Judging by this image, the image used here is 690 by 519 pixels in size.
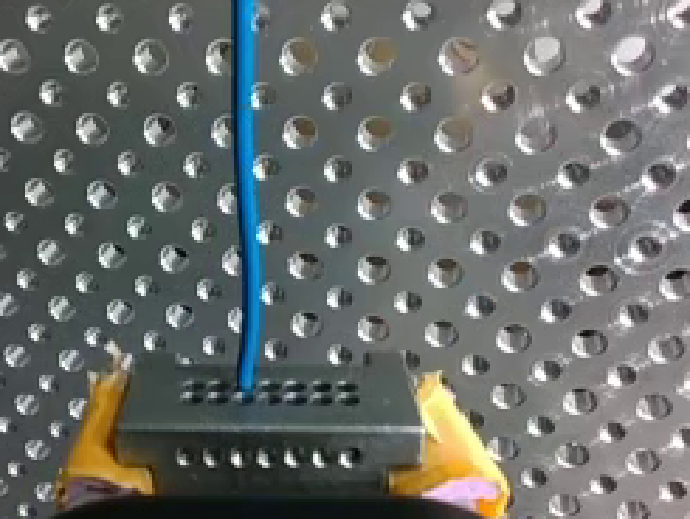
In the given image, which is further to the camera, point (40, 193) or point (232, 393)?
point (40, 193)

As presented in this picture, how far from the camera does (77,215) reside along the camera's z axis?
251 mm

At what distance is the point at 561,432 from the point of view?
0.862ft

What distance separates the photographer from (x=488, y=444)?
26.9 cm

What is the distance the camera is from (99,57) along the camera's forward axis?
226 mm

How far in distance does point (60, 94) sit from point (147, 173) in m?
0.03

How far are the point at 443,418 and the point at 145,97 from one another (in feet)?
0.47

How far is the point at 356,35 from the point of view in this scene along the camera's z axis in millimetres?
216

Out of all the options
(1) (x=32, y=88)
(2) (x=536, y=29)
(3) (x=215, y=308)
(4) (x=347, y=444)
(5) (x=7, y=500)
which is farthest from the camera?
(5) (x=7, y=500)

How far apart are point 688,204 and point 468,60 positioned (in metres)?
0.07

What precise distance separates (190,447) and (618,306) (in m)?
0.16

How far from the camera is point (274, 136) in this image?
23.0 cm

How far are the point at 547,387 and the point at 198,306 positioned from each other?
0.11 m

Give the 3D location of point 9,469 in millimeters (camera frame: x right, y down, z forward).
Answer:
(-123, 77, 301)

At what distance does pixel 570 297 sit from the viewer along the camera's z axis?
0.24m

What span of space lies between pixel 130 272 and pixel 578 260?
0.13 m

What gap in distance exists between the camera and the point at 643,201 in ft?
0.74

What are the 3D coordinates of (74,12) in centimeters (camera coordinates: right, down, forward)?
(-7.1, -6.5, 22.1)

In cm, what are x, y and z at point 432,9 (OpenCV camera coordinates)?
(2.1, -6.1, 21.2)

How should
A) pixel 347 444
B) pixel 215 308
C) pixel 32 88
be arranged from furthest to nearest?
pixel 215 308, pixel 32 88, pixel 347 444

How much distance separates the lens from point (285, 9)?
215 millimetres

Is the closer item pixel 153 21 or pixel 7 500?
pixel 153 21
